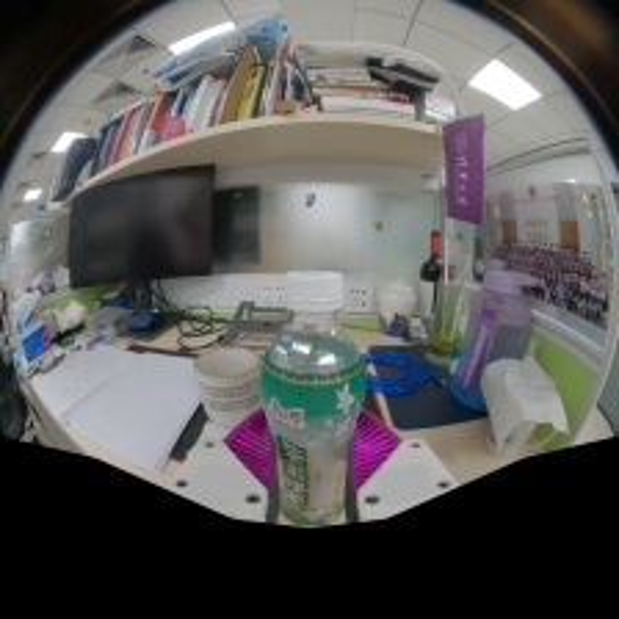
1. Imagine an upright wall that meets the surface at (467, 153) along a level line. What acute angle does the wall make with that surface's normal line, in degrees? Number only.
88
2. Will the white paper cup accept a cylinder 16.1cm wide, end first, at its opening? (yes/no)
no
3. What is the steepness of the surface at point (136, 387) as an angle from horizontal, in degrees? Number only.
1
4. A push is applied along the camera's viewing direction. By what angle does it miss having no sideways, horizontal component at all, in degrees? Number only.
74
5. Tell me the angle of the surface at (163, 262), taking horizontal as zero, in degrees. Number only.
89
